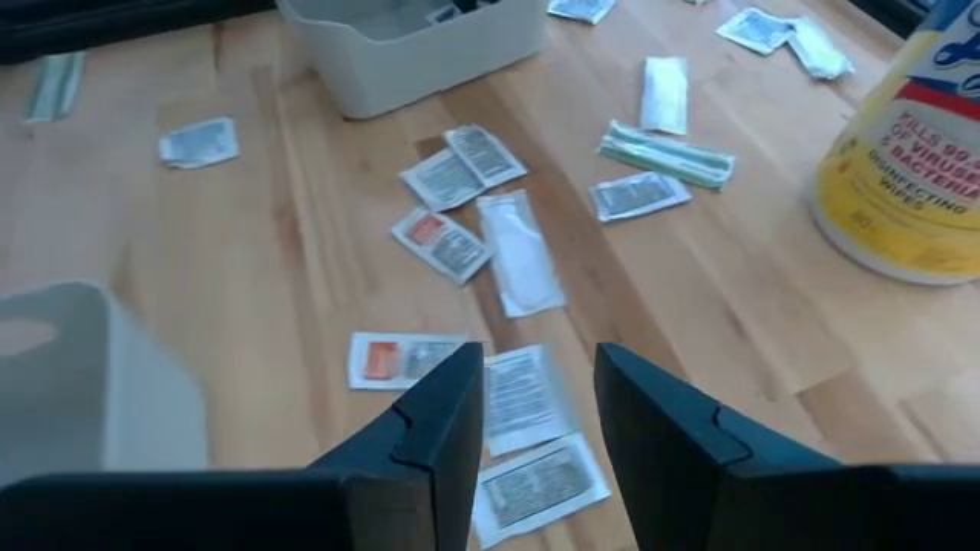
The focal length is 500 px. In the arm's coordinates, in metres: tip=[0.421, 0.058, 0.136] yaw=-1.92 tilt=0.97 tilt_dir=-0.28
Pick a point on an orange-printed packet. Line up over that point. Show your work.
Orange-printed packet: pixel (392, 358)
Going straight down, the gripper lands at: (550, 493)
Gap right in the picture ≈ -0.081 m
Gap up in the picture ≈ 0.067 m
Picture right, in the arm's axes = (cos(yaw), sin(yaw)) = (cos(-1.92), sin(-1.92)) = (-0.342, -0.940)
Picture up, in the arm's axes = (-sin(yaw), cos(yaw)) = (0.940, -0.342)
Move = gap right · picture right + gap up · picture up = -0.081 · (-0.342, -0.940) + 0.067 · (0.940, -0.342) = (0.091, 0.053) m
Goal = tip + move = (0.421, 0.058) + (0.091, 0.053) = (0.512, 0.111) m
Distance to move = √(0.091² + 0.053²) = 0.105 m
Lined up already (within 0.02 m)? 0.105 ≥ 0.02, so no
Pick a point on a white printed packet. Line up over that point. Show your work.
White printed packet: pixel (454, 251)
Going straight down, the gripper lands at: (550, 493)
Gap right in the picture ≈ -0.051 m
Gap up in the picture ≈ 0.136 m
Picture right, in the arm's axes = (cos(yaw), sin(yaw)) = (cos(-1.92), sin(-1.92)) = (-0.342, -0.940)
Picture up, in the arm's axes = (-sin(yaw), cos(yaw)) = (0.940, -0.342)
Move = gap right · picture right + gap up · picture up = -0.051 · (-0.342, -0.940) + 0.136 · (0.940, -0.342) = (0.145, 0.001) m
Goal = tip + move = (0.421, 0.058) + (0.145, 0.001) = (0.566, 0.059) m
Distance to move = √(0.145² + 0.001²) = 0.145 m
Lined up already (within 0.02 m)? 0.145 ≥ 0.02, so no
